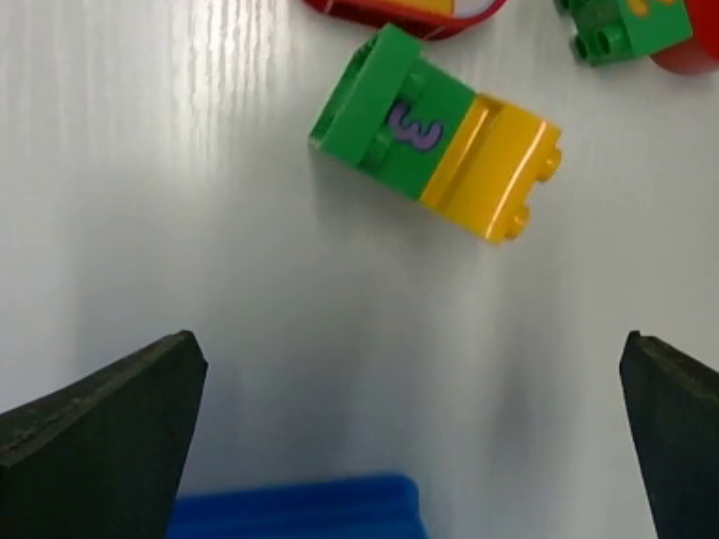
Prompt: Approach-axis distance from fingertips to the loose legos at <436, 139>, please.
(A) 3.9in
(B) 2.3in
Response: B

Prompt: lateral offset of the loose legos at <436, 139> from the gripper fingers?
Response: right 0.2in

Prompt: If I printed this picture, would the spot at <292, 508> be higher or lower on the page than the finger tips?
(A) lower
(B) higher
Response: A

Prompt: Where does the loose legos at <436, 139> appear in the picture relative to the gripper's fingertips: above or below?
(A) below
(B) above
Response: B

